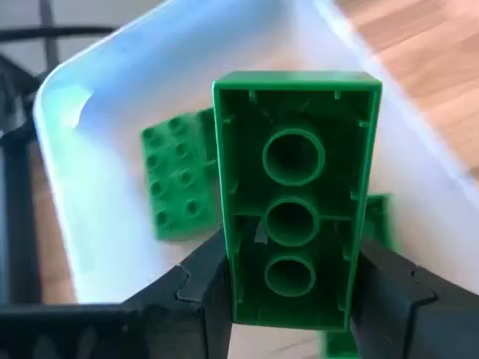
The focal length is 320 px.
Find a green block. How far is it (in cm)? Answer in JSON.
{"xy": [295, 118], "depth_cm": 7.3}
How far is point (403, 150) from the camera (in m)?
0.17
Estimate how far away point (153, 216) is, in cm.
16.8
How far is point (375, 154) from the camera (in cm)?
17.0
